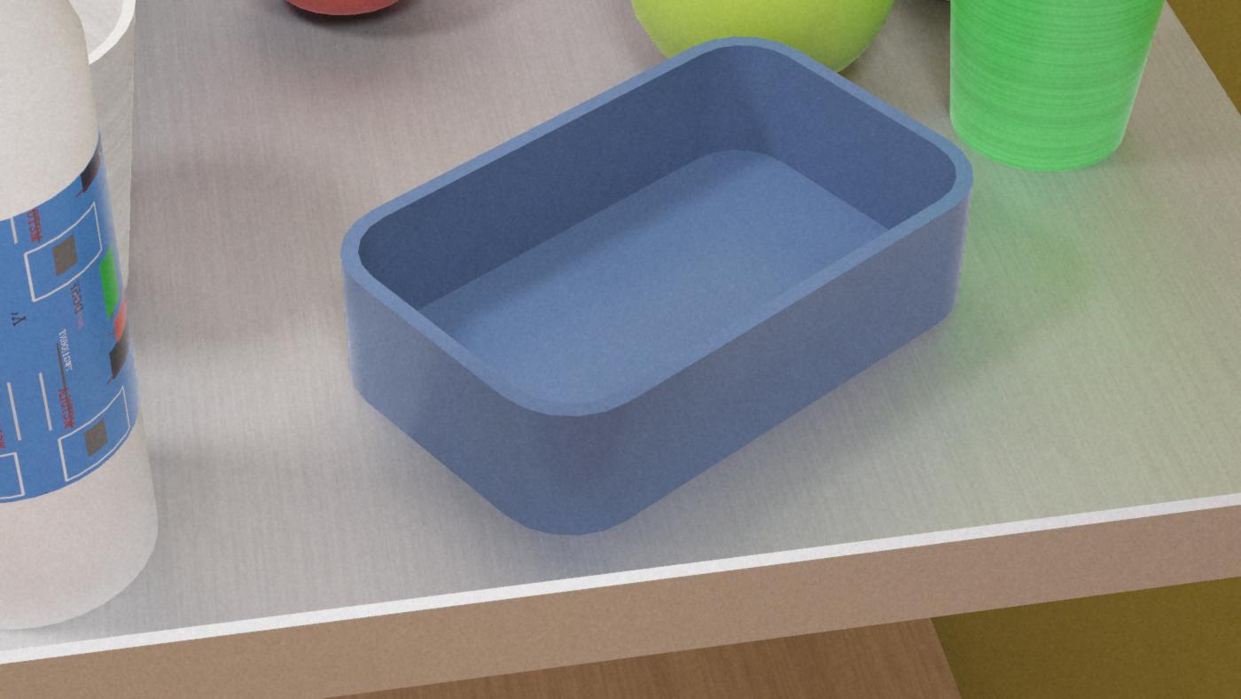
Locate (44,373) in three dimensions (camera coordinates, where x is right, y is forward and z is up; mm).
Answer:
(-121, 523, -5)

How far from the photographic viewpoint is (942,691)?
1695 mm

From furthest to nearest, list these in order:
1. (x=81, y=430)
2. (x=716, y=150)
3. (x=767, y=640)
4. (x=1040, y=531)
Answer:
1. (x=767, y=640)
2. (x=716, y=150)
3. (x=1040, y=531)
4. (x=81, y=430)

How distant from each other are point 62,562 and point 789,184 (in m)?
0.238

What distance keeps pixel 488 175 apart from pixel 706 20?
0.291ft

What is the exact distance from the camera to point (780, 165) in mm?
699

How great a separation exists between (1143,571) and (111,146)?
27.6 centimetres

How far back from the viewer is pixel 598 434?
572 millimetres

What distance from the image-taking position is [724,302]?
2.143ft

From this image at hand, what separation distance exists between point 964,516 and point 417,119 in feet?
0.705

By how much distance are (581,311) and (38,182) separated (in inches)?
7.43

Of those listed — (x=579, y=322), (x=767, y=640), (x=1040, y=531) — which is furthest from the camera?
(x=767, y=640)

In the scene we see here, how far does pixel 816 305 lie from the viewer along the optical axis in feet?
1.987

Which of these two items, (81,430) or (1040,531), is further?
(1040,531)

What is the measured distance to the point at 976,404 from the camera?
0.629 m

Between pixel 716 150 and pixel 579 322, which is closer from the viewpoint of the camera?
pixel 579 322

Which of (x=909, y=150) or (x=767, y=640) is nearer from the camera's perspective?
(x=909, y=150)

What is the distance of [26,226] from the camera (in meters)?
0.498

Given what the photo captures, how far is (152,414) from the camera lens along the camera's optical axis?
0.621m

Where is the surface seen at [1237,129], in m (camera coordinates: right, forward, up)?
(0.179, 0.721, 0.064)

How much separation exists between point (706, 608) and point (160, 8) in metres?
0.286

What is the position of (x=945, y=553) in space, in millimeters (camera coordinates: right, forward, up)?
(78, 597, -49)

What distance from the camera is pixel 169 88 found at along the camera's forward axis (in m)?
0.729
